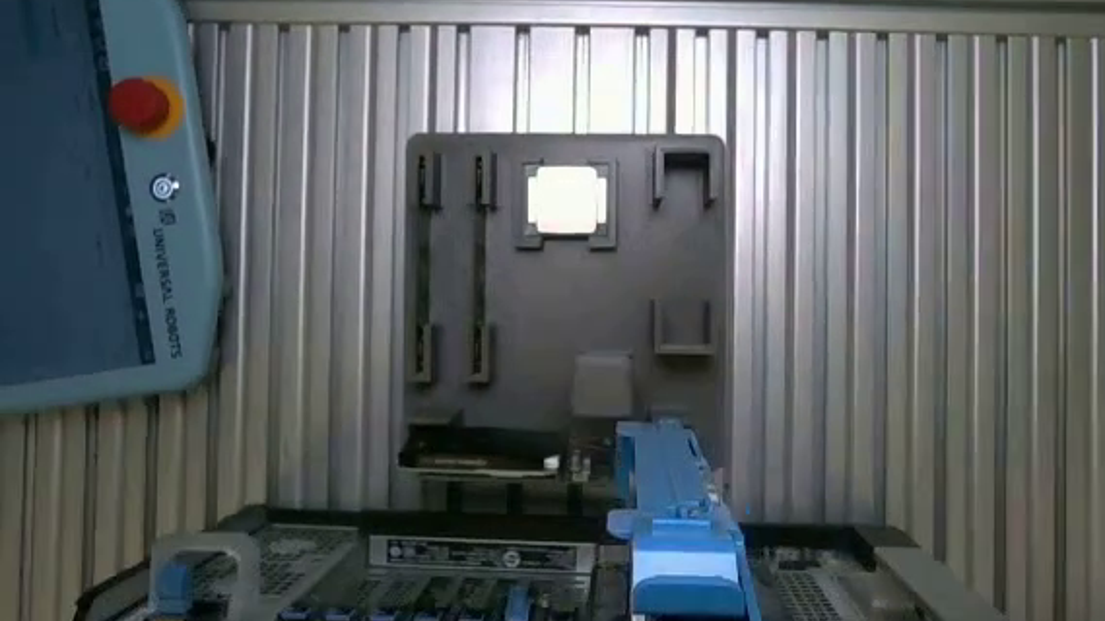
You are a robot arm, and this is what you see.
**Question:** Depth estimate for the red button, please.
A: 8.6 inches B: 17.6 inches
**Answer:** B: 17.6 inches

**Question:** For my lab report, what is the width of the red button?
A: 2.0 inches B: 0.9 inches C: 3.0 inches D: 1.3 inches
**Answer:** D: 1.3 inches

